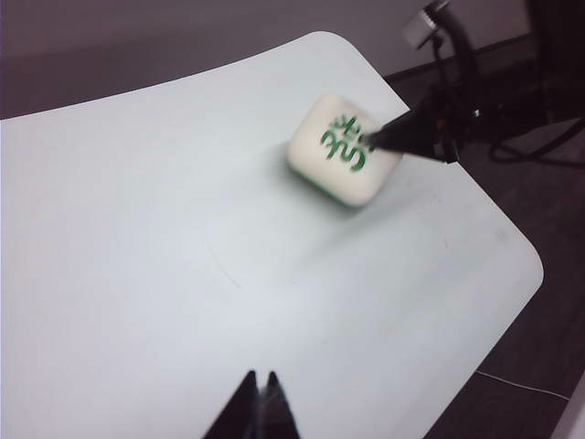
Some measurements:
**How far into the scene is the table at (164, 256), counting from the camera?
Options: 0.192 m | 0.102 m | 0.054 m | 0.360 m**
0.360 m

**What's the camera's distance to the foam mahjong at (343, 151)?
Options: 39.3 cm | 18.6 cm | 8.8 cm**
39.3 cm

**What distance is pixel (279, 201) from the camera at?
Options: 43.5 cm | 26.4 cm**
43.5 cm

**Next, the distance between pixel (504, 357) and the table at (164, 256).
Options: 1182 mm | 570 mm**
1182 mm

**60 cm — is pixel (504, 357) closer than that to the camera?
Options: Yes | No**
No

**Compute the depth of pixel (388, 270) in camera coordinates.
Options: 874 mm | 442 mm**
442 mm

